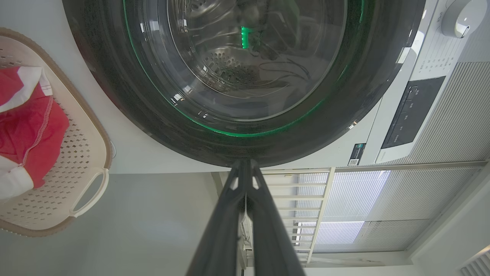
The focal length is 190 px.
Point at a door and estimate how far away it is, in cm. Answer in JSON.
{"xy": [245, 149], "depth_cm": 38.5}
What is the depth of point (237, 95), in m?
0.378
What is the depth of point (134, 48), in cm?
28.7
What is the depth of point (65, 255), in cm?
44.6
